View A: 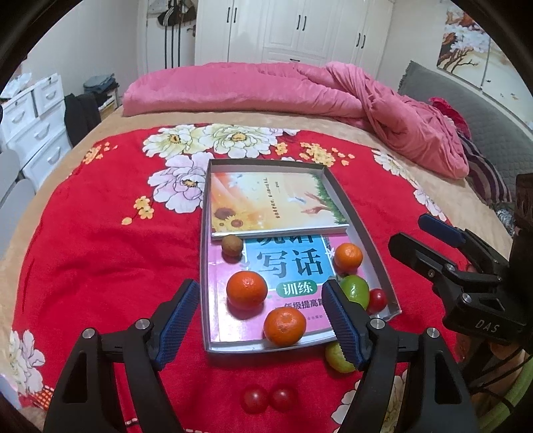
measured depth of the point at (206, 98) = 0.552 m
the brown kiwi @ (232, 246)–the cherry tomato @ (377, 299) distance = 0.184 m
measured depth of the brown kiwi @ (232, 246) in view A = 0.236 m
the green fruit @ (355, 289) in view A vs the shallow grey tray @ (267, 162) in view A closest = the green fruit
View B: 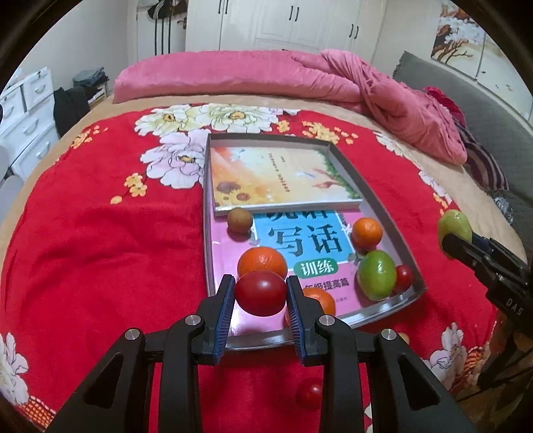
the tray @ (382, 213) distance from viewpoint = 0.243 m
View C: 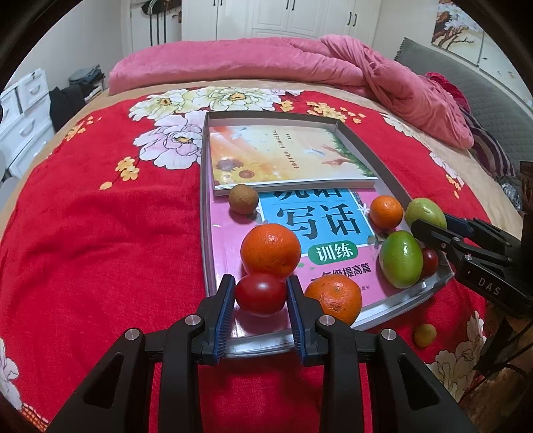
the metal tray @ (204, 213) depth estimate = 0.157 m
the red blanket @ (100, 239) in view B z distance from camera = 0.181 m
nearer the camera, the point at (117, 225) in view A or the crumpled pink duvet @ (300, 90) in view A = the point at (117, 225) in view A
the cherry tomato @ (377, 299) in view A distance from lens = 0.204 m
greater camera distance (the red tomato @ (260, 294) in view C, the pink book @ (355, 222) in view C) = the pink book
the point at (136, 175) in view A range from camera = 0.314 m
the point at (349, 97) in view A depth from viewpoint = 0.628 m
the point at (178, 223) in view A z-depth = 0.264 m
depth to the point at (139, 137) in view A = 0.393 m
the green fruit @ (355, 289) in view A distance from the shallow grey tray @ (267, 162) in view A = 0.262 m
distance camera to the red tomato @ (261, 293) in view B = 0.105 m
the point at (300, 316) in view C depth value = 0.081 m
